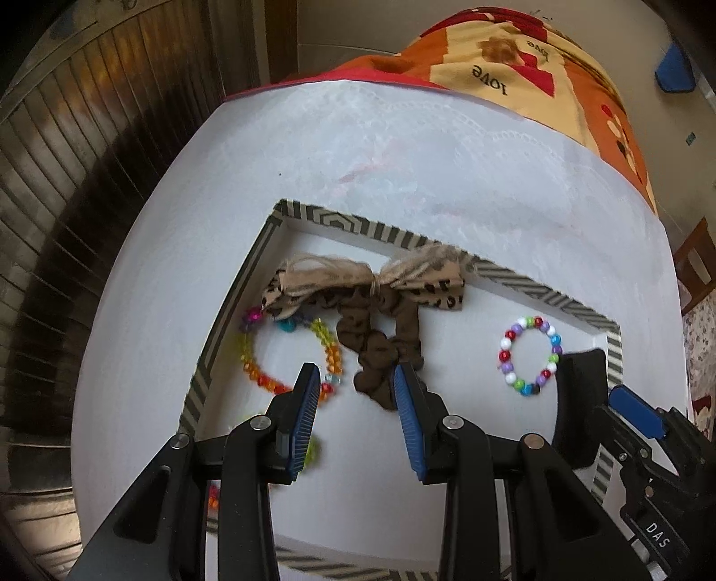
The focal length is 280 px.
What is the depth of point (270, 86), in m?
0.243
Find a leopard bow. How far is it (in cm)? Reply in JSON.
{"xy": [426, 273], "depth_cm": 17.3}
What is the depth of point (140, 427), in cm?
14.1
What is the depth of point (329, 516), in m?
0.139
